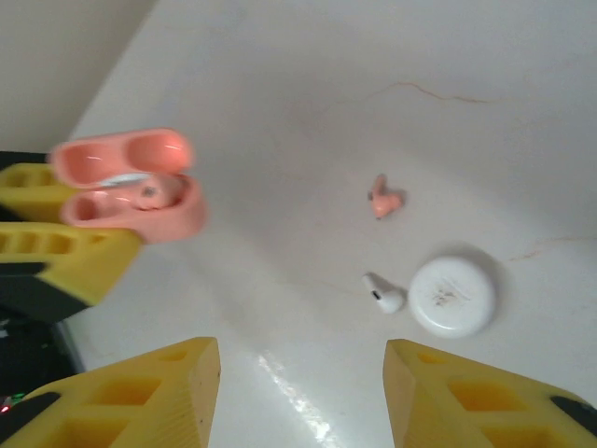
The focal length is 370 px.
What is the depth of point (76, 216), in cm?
15.7
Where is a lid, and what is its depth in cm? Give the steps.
Location: (115, 159)
Endpoints: (53, 168), (191, 148)
Size in the image = sqrt((191 - 53)**2 + (168 - 148)**2) = 139 px
Real size ~ 5.7 cm
Distance from the camera = focal length * real size / size in the image = 370 * 5.7 / 139 = 15.2 cm
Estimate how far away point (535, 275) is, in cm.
21.3
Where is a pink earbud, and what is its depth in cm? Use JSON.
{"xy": [384, 203], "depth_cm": 25.6}
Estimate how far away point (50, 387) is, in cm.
6.6
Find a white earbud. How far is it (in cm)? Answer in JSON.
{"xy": [390, 301], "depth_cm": 23.9}
